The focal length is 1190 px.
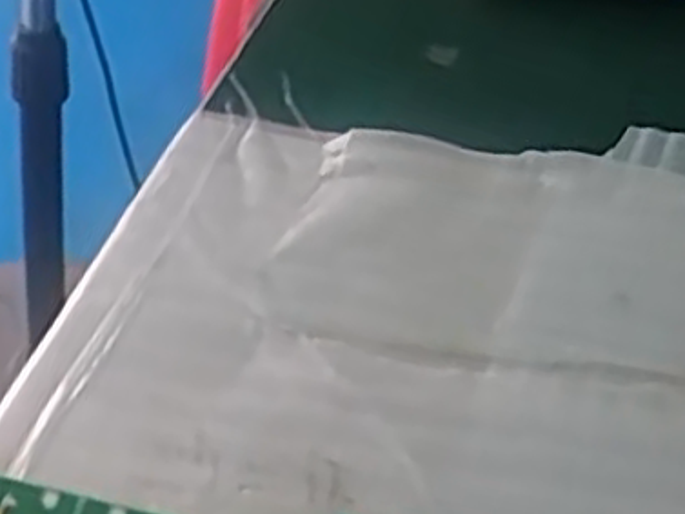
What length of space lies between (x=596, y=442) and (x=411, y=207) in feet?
0.246

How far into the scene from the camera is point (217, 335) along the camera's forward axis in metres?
0.237

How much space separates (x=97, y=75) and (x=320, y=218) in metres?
0.733

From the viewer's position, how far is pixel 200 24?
1.905 meters

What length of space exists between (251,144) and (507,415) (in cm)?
10.3

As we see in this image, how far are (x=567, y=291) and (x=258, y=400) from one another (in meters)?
0.071

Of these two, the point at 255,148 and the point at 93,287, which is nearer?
the point at 93,287

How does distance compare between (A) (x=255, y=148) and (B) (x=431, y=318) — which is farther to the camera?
(A) (x=255, y=148)

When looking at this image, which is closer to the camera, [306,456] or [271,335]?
[306,456]

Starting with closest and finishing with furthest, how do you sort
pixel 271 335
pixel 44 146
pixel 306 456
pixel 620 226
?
pixel 306 456
pixel 271 335
pixel 620 226
pixel 44 146

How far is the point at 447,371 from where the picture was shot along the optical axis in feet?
0.761

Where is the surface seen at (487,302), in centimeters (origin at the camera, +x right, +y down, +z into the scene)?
(3.0, 0.9, 24.6)

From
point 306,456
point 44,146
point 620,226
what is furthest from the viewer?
point 44,146

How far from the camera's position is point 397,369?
0.761ft

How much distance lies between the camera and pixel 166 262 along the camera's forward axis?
0.253 m

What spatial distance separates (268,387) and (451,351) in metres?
0.038

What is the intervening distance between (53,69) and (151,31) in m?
1.105

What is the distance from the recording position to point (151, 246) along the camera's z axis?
25.7 cm

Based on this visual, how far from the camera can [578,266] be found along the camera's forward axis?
0.837 feet

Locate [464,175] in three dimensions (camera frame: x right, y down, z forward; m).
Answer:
(0.029, -0.019, 0.279)

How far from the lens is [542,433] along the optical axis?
219 millimetres

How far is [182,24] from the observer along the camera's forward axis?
1946 mm

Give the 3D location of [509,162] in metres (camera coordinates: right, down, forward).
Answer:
(0.040, -0.022, 0.279)
